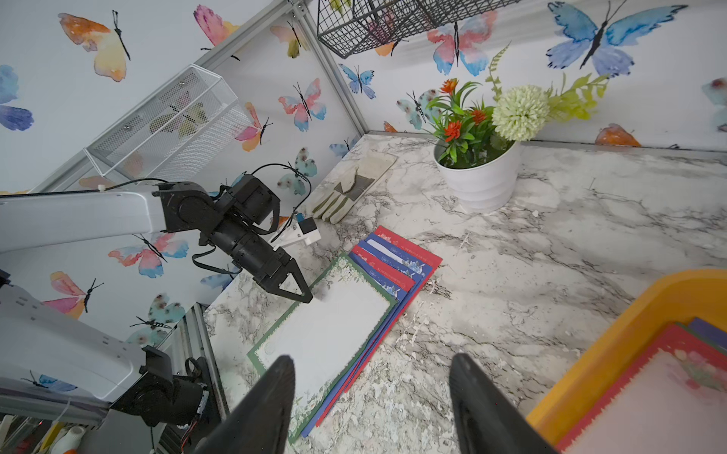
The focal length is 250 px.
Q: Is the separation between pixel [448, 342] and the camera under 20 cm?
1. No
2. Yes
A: 1.
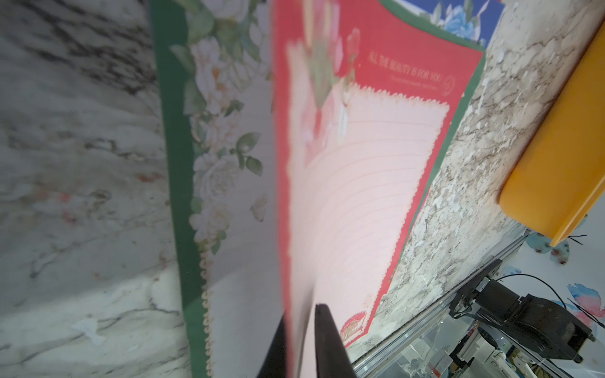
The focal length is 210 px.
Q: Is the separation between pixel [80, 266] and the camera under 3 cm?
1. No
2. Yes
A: 1.
